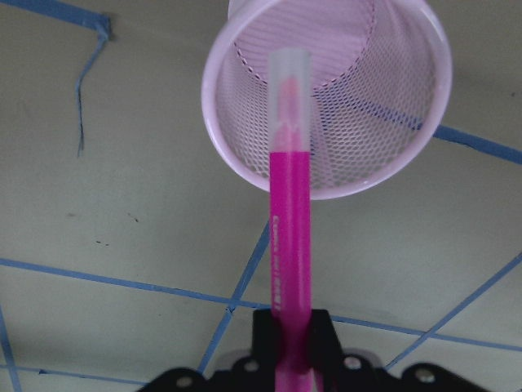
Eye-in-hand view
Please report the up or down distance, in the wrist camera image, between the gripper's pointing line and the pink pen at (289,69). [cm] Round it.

up: 11

